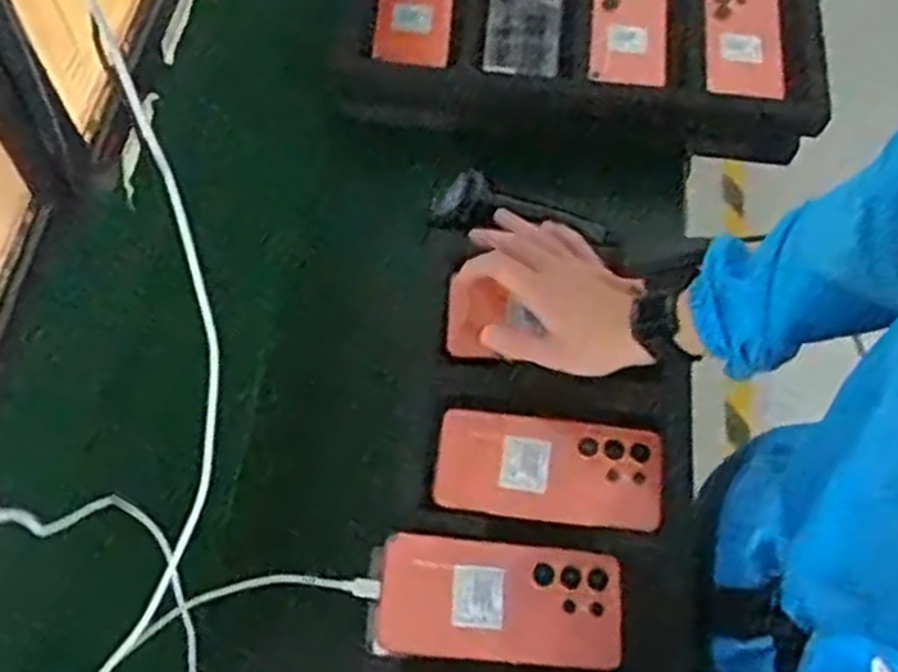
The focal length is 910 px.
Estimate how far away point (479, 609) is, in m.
0.641
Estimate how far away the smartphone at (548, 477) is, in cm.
69.0
